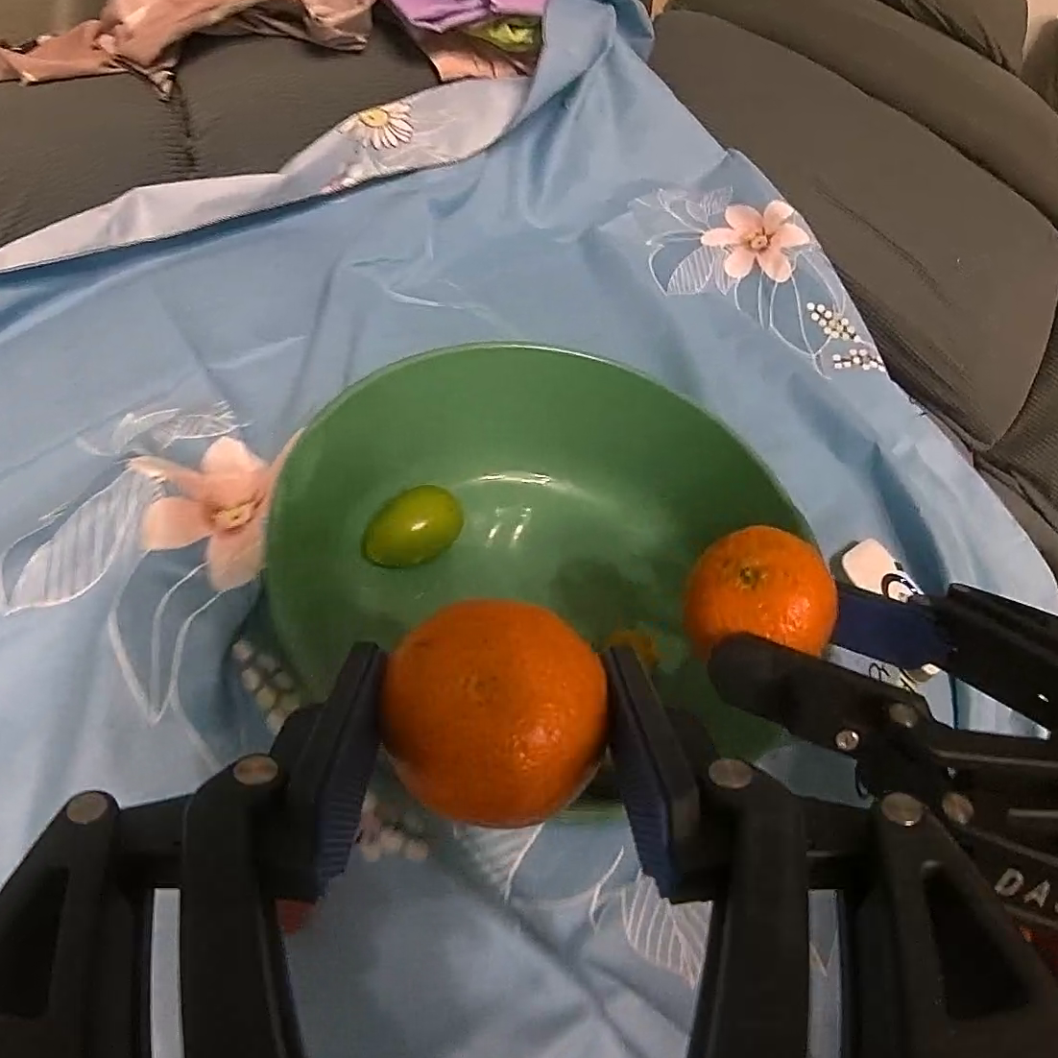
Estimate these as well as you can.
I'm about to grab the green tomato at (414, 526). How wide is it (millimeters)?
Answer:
~46mm
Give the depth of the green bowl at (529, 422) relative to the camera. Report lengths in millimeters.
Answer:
~287mm
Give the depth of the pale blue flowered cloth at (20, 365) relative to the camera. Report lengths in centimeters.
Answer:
~30.6cm
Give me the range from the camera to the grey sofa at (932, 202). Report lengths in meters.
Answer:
~0.499m
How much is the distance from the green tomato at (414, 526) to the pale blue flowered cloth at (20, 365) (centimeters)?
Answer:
~32.8cm
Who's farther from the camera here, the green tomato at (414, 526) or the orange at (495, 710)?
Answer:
The green tomato
